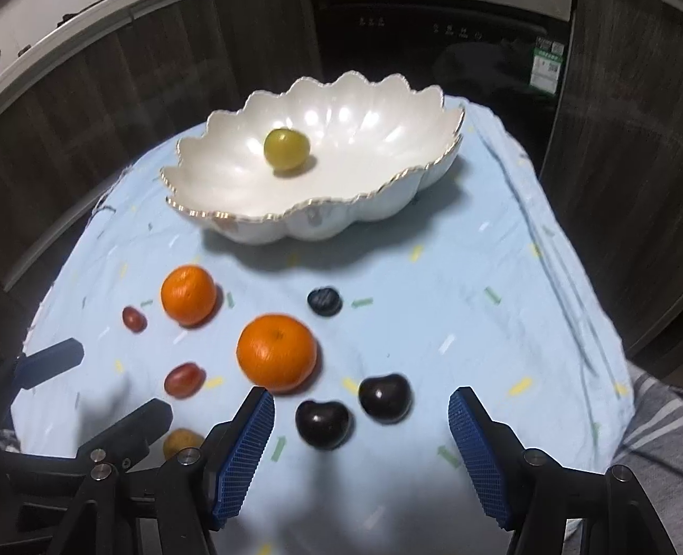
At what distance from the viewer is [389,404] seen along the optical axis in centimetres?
15.5

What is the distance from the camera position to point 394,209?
22.3cm

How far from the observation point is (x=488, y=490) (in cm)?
6.7

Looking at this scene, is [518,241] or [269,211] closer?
[518,241]

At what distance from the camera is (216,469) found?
0.07 m

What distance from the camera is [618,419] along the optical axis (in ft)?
0.42

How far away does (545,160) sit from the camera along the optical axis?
16.47 inches

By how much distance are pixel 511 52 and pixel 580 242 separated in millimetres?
330

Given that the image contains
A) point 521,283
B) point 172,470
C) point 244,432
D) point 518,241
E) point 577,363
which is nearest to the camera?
point 172,470

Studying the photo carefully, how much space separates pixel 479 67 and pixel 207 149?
1.394 feet

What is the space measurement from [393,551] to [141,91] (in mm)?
813

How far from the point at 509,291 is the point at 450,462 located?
0.399 ft

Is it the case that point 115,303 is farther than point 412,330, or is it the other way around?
point 115,303

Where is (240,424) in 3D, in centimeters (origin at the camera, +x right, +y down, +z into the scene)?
(-3.2, 4.4, 8.8)

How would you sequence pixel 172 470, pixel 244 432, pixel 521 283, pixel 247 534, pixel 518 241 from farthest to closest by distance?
pixel 518 241, pixel 521 283, pixel 247 534, pixel 244 432, pixel 172 470

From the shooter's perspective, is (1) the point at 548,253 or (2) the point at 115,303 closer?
(1) the point at 548,253

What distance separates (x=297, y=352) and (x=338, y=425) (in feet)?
0.15

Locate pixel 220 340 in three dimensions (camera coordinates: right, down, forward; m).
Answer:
(-0.087, 0.043, 0.218)

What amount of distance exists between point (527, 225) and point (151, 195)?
0.43 metres

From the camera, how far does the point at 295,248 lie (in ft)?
0.86

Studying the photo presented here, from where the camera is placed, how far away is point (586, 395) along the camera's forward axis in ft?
0.47

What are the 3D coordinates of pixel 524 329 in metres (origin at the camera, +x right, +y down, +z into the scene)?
(0.117, 0.031, 0.184)

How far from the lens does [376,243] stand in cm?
25.3
